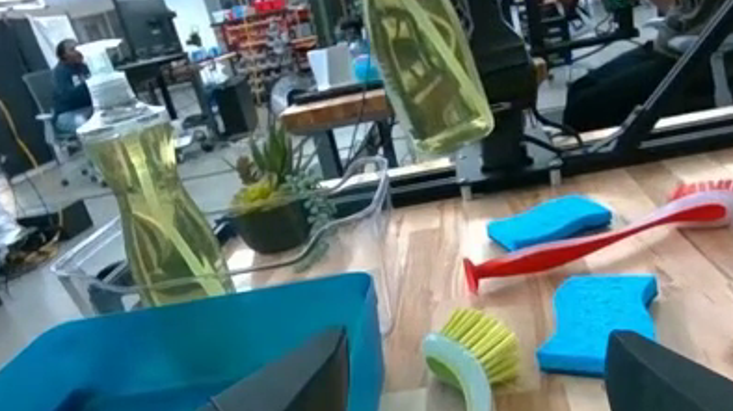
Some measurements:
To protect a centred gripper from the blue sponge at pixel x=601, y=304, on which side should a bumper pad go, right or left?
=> right
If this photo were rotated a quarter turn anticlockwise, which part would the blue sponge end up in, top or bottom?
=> top
